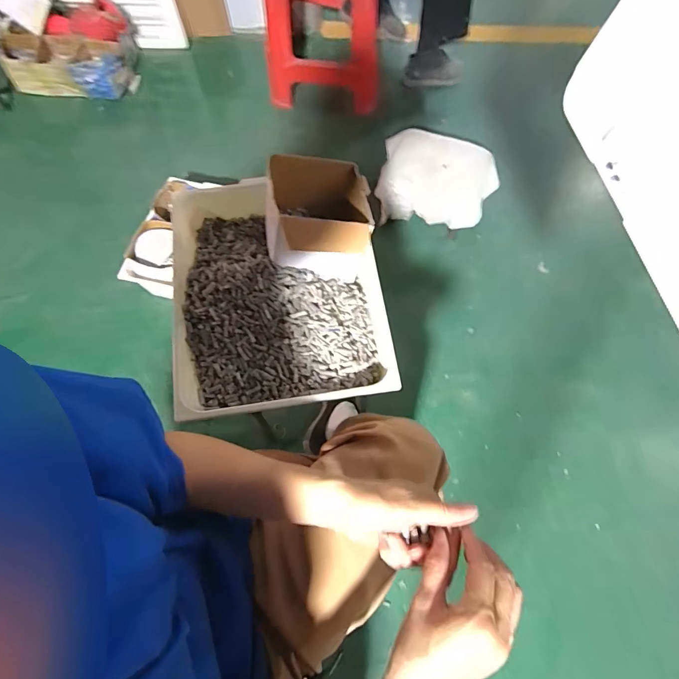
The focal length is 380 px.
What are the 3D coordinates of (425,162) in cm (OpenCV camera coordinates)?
(25.2, -50.5, 111.0)

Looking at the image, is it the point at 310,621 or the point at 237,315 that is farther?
the point at 237,315

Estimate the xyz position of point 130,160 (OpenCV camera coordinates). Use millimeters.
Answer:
(-687, -586, 1308)

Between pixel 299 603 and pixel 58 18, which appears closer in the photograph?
pixel 299 603

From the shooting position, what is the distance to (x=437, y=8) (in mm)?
1268

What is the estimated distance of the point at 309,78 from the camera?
130.0 cm

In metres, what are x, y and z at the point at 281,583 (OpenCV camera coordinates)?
(-0.062, 0.266, 0.395)

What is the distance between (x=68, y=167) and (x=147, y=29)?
0.62 metres

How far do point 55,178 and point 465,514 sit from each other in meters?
1.53

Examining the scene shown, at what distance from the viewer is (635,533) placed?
0.87 metres

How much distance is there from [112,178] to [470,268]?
3.901 feet

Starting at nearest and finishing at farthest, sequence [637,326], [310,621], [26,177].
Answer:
[310,621] < [637,326] < [26,177]

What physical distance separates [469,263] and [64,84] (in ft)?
4.85

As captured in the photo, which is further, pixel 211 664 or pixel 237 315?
pixel 237 315

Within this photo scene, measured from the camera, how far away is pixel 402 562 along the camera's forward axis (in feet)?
1.06

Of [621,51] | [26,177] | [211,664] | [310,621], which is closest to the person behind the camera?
[621,51]

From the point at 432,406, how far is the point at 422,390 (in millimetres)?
51

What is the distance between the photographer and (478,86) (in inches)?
52.25

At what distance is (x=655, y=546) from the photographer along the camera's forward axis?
864 mm

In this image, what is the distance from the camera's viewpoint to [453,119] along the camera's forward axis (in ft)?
4.38

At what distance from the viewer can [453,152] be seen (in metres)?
1.08

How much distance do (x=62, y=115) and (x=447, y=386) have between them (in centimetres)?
163.2

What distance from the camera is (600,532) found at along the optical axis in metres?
0.86
